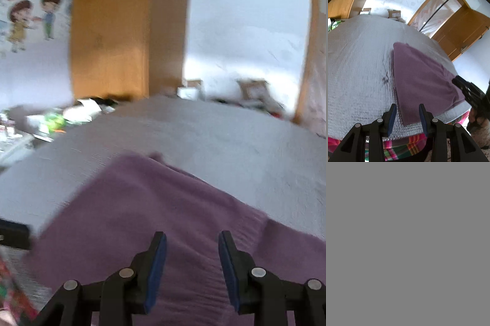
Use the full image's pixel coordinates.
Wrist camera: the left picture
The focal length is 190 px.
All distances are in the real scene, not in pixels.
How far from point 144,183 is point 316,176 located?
26.5 centimetres

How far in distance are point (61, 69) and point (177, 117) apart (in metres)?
1.343

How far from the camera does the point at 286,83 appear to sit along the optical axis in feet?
3.599

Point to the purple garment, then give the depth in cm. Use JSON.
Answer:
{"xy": [164, 204], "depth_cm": 20.6}

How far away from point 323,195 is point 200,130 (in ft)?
0.845

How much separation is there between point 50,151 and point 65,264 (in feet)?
0.982

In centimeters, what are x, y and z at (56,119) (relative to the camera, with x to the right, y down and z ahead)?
(-61.3, -26.1, 94.3)

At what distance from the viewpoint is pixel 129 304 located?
0.193ft

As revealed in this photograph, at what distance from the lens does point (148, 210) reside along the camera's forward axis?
0.200 meters

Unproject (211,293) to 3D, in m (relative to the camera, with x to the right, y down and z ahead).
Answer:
(0.035, 0.105, 0.124)

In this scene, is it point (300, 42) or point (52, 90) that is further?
point (52, 90)

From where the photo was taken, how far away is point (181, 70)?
118.4cm

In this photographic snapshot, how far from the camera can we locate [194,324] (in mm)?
105

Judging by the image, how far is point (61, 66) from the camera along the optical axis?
1.223 meters

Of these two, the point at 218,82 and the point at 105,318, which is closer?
the point at 105,318

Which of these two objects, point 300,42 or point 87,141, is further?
point 300,42

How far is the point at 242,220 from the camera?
0.178 meters

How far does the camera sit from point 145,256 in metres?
0.086
